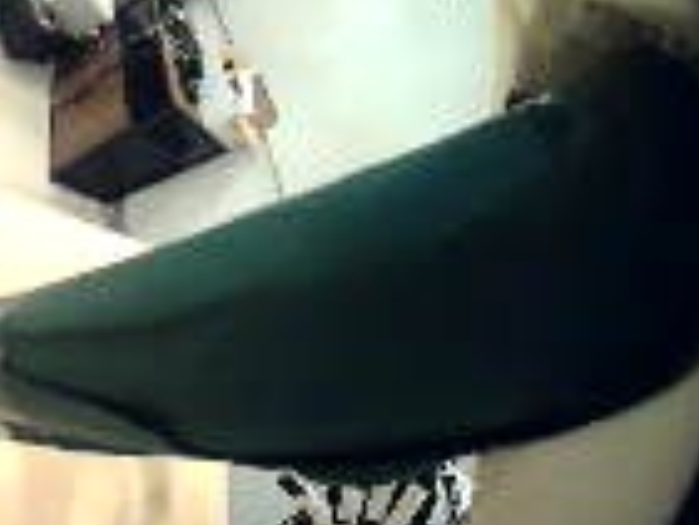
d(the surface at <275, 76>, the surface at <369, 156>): 0.57 m.
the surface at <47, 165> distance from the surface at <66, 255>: 1.20 m.
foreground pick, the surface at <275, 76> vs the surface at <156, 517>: The surface at <156, 517>.
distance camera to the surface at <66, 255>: 0.45 m.
